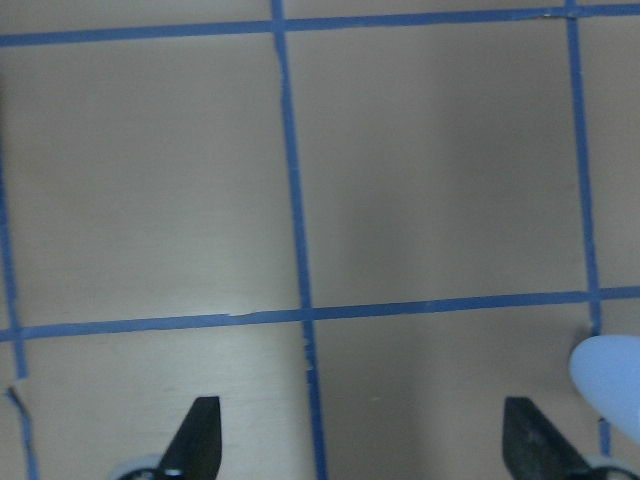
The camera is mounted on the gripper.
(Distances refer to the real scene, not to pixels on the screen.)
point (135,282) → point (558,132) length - 0.373m
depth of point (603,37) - 0.387m
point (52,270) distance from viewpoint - 0.382m
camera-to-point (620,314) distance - 0.389m
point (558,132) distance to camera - 0.387m
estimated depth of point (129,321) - 0.383m
